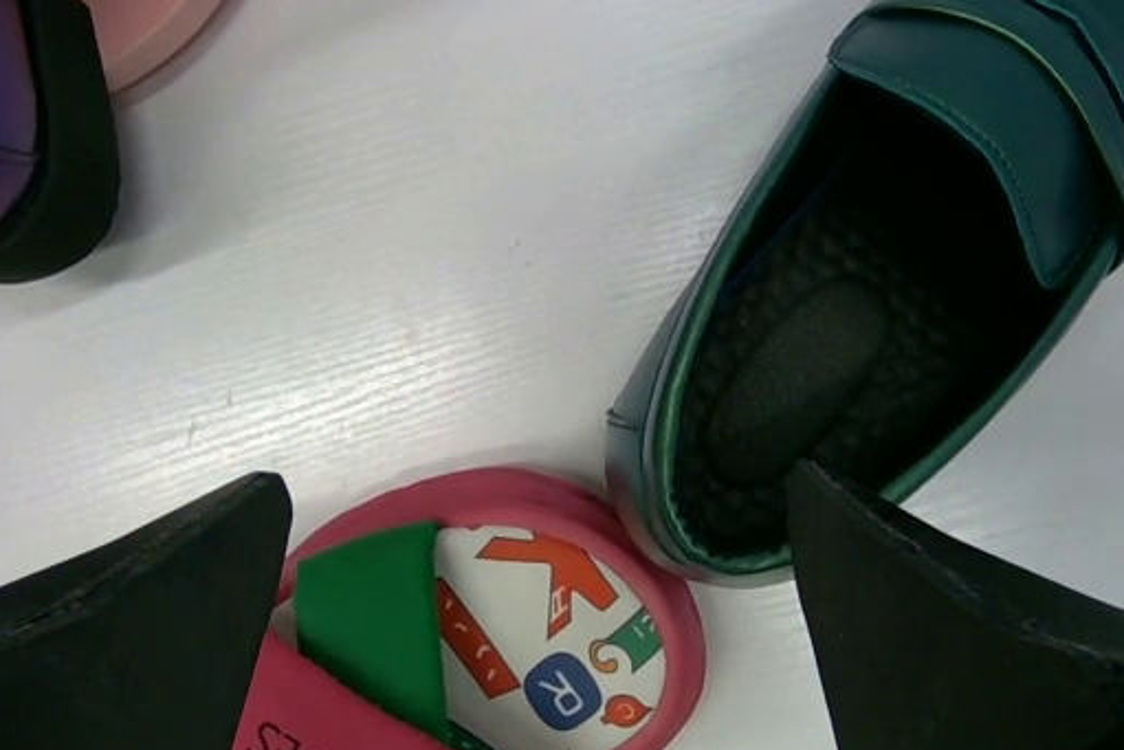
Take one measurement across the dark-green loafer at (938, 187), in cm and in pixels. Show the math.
Real span ≈ 8.4 cm
Opposite edges: (801, 103), (1096, 285)
Apparent span = √((1096 - 801)² + (285 - 103)²) = 347 px
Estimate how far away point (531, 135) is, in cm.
29.3
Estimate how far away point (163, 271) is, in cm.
30.7
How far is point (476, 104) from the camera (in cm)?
29.5
